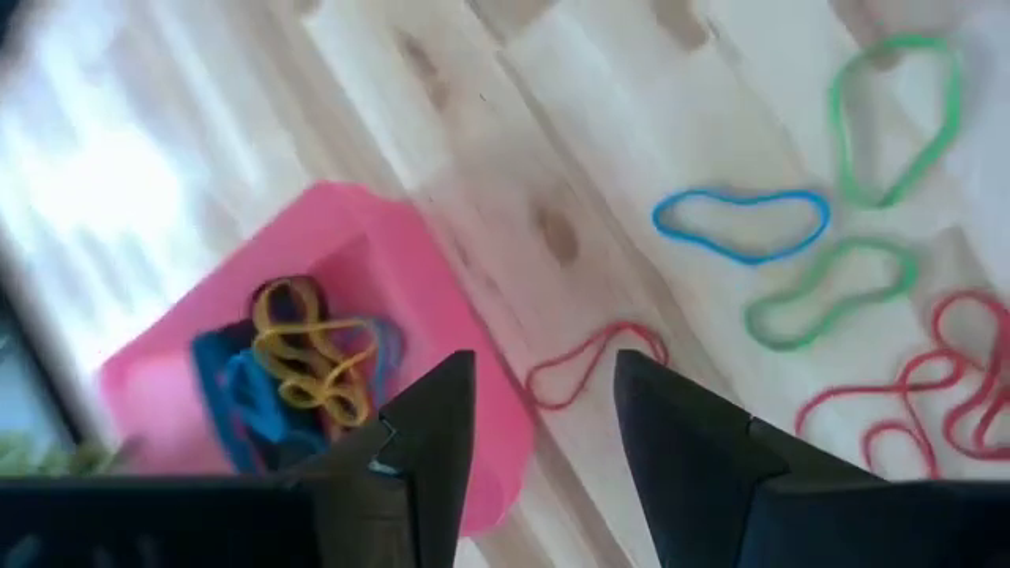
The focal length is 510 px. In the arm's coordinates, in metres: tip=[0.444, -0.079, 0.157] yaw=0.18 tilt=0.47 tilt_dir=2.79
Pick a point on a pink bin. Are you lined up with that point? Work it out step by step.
Pink bin: pixel (349, 237)
Going straight down, the gripper lands at: (659, 292)
Error right in the image ≈ -0.187 m
Error up in the image ≈ 0.027 m
Image right, in the arm's axes = (cos(yaw), sin(yaw)) = (cos(0.18), sin(0.18)) = (0.984, 0.179)
Image up, in the arm's axes = (-sin(yaw), cos(yaw)) = (-0.179, 0.984)
Move = error right × image right + error up × image up = -0.187 × (0.984, 0.179) + 0.027 × (-0.179, 0.984) = (-0.189, -0.007) m
New position = tip + move = (0.444, -0.079) + (-0.189, -0.007) = (0.255, -0.086) m
Length of the move = √((-0.189)² + (-0.007)²) = 0.189 m
Lined up (within 0.02 m)? 0.189 ≥ 0.02, so no
